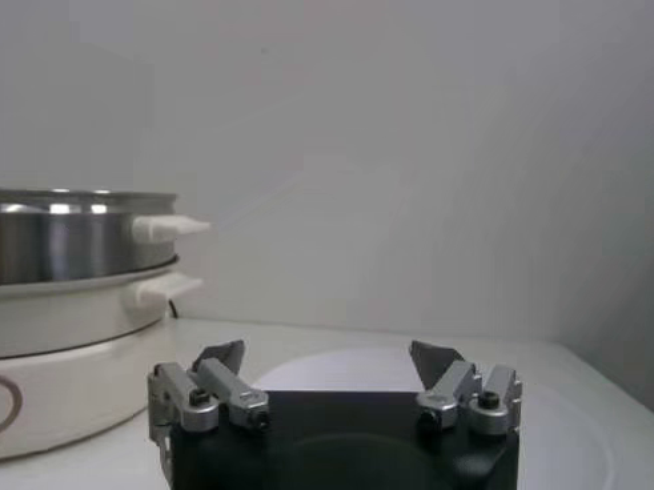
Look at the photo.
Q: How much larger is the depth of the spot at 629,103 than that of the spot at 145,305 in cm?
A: 27.3 cm
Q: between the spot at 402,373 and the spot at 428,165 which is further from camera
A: the spot at 428,165
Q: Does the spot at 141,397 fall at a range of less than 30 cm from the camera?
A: nope
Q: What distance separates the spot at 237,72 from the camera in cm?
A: 72.4 cm
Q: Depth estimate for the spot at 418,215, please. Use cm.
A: 72.7 cm
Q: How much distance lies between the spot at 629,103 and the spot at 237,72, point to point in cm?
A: 61.5 cm
